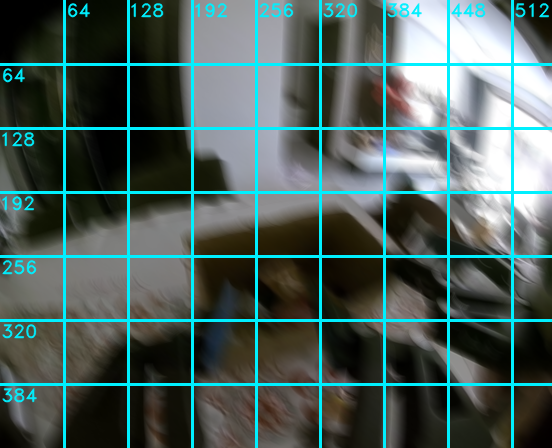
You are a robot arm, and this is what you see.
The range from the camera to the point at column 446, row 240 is 145 millimeters.
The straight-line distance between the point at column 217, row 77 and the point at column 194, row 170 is 768 millimeters.
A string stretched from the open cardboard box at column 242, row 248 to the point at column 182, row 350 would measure 226 millimeters.
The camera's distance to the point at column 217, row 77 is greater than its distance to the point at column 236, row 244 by 629 millimeters.
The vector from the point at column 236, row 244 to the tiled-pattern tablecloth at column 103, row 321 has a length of 324 millimeters.
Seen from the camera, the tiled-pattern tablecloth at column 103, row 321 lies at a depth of 291 millimeters.
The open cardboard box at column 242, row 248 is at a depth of 291 millimeters.
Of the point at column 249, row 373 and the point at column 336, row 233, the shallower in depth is the point at column 249, row 373.
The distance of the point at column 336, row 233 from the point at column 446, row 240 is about 202 millimeters.
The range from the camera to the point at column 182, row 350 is 67 millimeters.
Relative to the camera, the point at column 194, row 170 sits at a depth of 572 millimeters.
